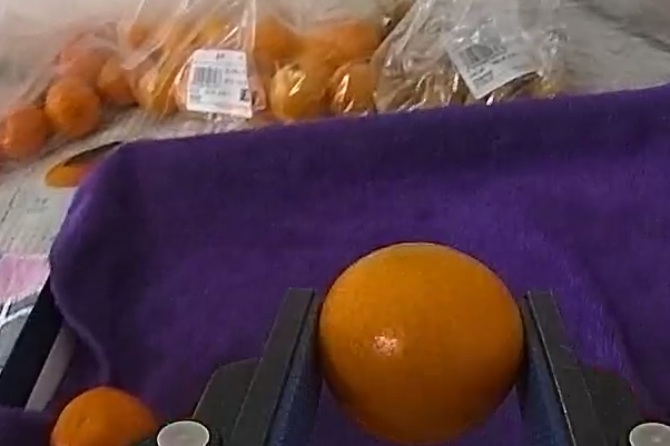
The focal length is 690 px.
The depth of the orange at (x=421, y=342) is 3.8 in.
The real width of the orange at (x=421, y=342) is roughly 1.3 in.
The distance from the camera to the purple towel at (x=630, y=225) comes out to 10.8 in.
